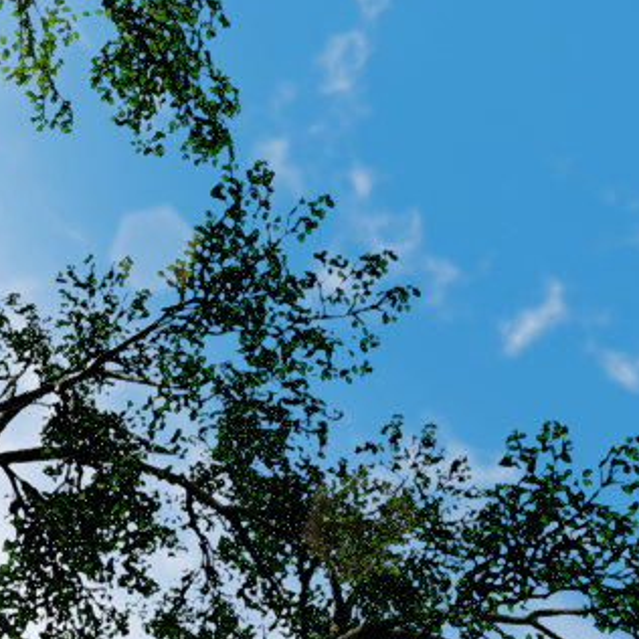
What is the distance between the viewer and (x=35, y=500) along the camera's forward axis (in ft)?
22.5

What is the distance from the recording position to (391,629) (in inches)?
1179

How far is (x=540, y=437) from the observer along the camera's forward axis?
17396 mm

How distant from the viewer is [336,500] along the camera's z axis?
85.2 ft

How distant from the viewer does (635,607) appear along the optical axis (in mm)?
17868

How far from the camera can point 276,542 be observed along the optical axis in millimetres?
25398

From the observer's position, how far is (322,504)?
26371 millimetres
